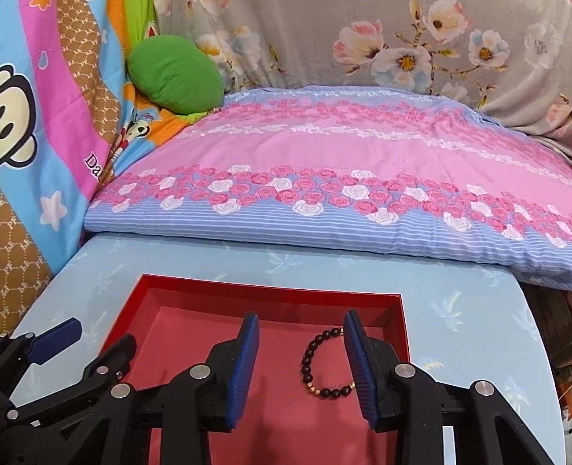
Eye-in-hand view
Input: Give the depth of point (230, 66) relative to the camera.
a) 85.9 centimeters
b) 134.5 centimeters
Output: a
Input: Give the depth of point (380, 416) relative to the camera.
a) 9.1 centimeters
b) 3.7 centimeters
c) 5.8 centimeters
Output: c
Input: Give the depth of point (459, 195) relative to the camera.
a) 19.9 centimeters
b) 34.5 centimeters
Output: b
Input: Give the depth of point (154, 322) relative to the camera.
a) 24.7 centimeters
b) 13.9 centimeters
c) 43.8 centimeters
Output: a
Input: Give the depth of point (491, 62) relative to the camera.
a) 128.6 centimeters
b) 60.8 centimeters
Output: b
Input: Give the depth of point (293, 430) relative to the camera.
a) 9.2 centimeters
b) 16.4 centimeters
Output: b
